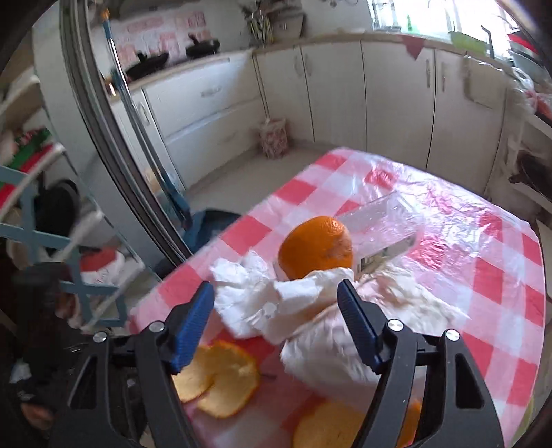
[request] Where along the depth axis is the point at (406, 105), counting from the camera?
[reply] 29.4 inches
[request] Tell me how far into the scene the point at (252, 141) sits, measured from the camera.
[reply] 55.0 inches
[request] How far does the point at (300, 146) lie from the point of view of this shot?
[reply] 55.3 inches
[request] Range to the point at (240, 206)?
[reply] 42.7 inches
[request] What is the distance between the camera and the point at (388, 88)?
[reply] 29.5 inches
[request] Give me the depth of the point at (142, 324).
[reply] 8.0 inches
